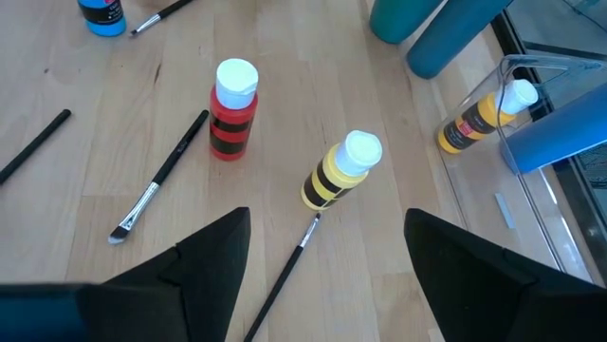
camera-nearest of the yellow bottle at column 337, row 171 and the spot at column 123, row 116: the yellow bottle at column 337, row 171
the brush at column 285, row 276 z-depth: 25.1 cm
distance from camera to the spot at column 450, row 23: 33.0 cm
